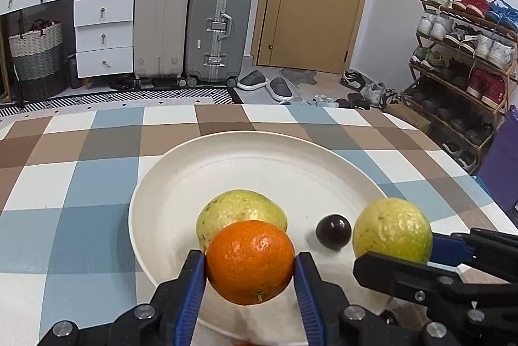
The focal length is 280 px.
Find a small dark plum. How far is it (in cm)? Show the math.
Pixel: (333, 232)
Endpoints: (321, 244), (346, 219)
Size in the image = √((346 - 321)² + (244 - 219)²) = 35 px
Real size ≈ 2.5 cm
Distance from the camera = focal length · real size / size in the image = 280 · 2.5 / 35 = 20.0 cm
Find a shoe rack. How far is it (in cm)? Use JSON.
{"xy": [467, 50], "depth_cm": 97.2}
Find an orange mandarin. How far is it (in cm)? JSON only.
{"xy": [251, 261], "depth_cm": 11.0}
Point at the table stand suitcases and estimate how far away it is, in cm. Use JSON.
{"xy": [194, 23], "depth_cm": 134.2}
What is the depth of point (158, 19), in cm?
127.3
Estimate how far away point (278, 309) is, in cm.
15.6
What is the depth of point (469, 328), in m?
0.066
